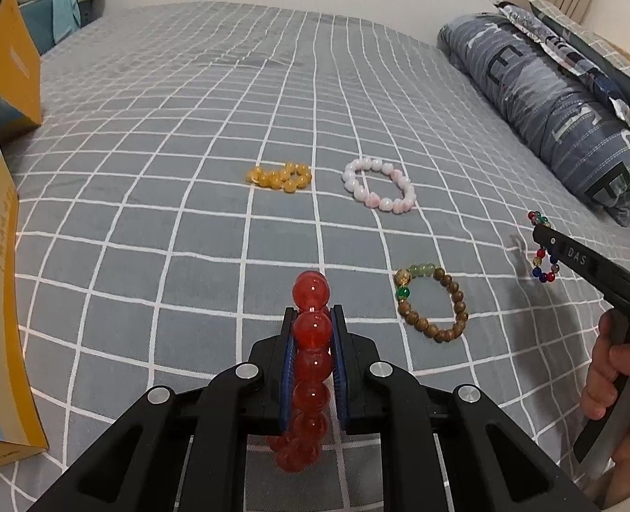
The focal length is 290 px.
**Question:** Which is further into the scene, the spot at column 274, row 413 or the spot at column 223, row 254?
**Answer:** the spot at column 223, row 254

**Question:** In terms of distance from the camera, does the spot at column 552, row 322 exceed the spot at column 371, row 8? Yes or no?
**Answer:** no

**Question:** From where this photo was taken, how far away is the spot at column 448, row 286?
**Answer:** 19.6 cm

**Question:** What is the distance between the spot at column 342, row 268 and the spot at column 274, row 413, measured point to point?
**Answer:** 13.1 cm

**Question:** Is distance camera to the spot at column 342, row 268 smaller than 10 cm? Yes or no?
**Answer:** no

